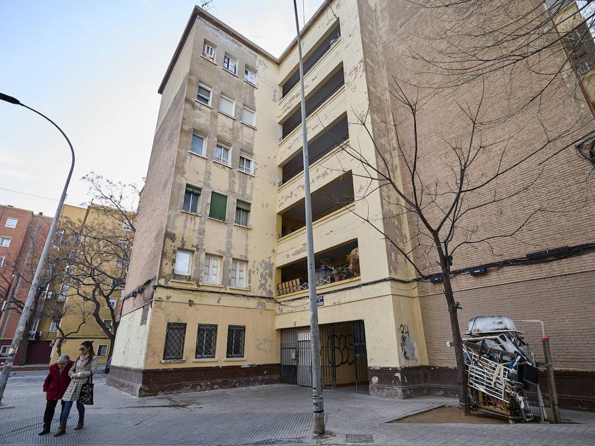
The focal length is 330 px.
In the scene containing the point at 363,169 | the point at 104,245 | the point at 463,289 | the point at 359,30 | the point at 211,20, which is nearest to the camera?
the point at 463,289

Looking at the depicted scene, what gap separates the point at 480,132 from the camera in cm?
1139

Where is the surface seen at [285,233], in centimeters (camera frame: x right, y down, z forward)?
(-71, 65, 1989)

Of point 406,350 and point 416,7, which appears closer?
point 406,350

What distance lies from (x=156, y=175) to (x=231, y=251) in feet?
21.0

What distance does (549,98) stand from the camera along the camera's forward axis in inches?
393

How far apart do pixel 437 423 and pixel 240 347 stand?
31.1ft

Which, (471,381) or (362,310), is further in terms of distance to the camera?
(362,310)

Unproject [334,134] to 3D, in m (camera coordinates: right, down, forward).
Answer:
(1.94, -4.56, 16.99)

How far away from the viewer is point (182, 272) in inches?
551

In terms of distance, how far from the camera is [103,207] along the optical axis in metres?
23.4

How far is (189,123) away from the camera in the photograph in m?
16.5

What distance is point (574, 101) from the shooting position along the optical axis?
9364mm

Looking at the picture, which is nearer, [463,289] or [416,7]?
[463,289]

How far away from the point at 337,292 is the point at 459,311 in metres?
4.41

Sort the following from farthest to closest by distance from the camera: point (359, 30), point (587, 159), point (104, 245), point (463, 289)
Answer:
point (104, 245), point (359, 30), point (463, 289), point (587, 159)

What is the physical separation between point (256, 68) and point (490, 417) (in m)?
21.2

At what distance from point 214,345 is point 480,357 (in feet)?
33.0

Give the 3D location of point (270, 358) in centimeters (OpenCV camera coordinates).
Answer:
(-122, 622, 1510)

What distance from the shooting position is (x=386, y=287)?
11.3 metres

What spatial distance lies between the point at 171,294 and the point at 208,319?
6.25 feet

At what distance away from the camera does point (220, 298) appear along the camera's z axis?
14.4m

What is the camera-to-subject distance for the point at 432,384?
1070 cm
